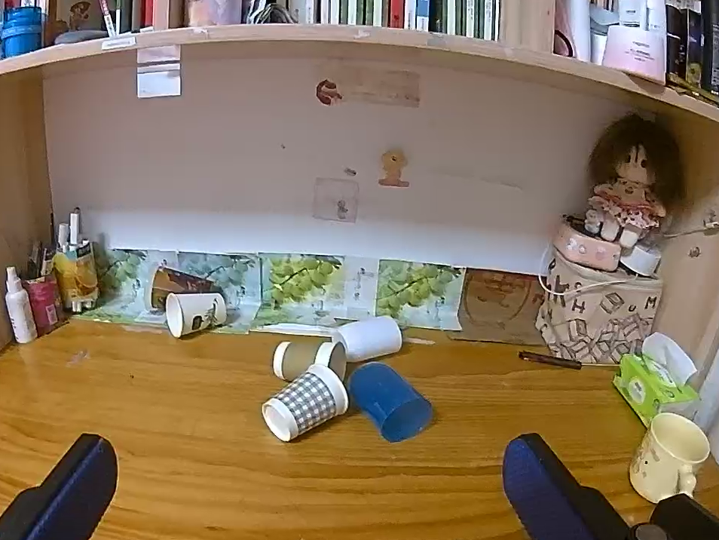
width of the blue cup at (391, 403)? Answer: 6.5 cm
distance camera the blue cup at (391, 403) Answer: 53.2 cm
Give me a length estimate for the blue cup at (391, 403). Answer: 11.4 cm
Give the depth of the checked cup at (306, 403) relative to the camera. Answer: 53.0 cm
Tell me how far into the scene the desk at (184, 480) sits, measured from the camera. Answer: 47.8 cm
